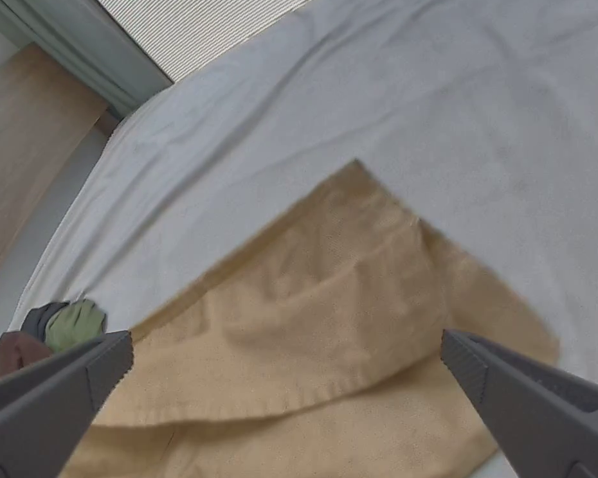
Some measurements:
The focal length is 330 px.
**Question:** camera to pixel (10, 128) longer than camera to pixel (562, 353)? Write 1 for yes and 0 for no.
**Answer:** 1

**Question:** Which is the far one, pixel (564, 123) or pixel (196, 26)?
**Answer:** pixel (196, 26)

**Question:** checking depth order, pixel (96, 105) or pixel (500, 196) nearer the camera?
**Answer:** That would be pixel (500, 196).

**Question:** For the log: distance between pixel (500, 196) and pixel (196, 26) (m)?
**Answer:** approx 1.09 metres

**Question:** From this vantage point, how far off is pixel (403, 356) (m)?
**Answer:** It's 0.20 metres away.

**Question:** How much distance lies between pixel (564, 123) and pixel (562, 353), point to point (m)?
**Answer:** Close to 0.18 metres.

